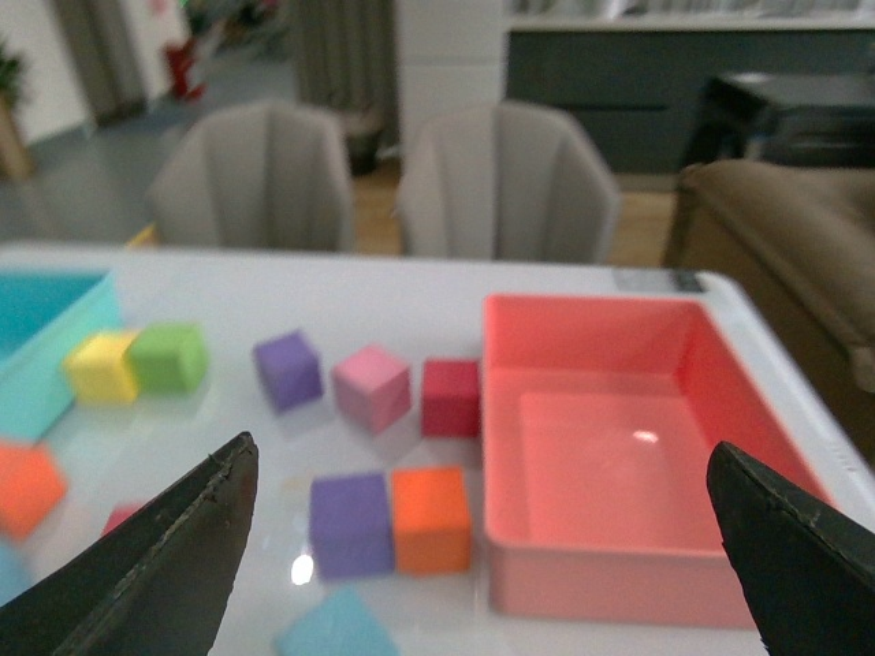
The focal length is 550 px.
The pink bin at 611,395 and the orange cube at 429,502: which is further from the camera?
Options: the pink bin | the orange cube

the pink bin

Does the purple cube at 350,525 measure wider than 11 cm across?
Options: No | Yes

No

